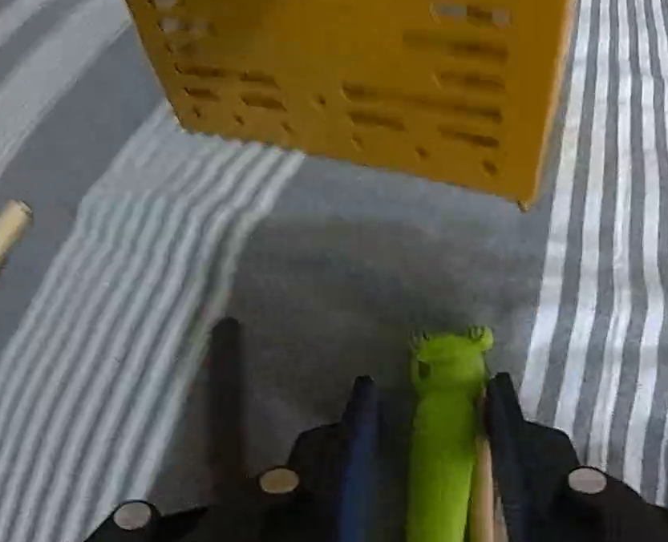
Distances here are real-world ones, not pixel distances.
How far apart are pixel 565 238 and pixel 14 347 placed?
0.197m

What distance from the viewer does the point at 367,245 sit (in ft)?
0.492

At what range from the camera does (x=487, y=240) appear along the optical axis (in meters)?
0.143

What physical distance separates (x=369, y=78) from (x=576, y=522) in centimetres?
12.4

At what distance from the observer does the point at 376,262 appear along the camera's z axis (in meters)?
0.146

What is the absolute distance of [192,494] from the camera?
11.9 cm

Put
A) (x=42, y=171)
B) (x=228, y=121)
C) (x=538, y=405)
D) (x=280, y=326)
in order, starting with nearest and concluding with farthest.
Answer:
(x=538, y=405), (x=280, y=326), (x=228, y=121), (x=42, y=171)

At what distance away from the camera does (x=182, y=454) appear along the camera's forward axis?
126 mm

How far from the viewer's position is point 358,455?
92mm

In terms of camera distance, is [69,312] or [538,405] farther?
[69,312]

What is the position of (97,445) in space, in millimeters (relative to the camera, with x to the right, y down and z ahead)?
(-74, 52, 132)

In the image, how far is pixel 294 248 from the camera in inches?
6.09

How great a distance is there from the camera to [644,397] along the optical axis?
10.6cm

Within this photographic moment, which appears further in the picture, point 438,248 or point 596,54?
point 596,54

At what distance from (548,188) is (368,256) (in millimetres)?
63

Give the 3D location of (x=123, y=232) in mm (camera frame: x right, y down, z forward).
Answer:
(-80, -14, 175)

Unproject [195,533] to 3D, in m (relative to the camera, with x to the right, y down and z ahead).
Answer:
(-0.026, 0.045, 0.075)

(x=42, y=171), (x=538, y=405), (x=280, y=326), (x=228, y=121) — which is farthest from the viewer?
(x=42, y=171)

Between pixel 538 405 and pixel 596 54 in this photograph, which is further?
pixel 596 54

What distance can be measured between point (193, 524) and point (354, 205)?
4.35 inches

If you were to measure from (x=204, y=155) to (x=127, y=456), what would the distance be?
0.380 feet

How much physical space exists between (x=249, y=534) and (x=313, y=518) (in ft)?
0.038

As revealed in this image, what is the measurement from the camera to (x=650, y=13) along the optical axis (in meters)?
0.196
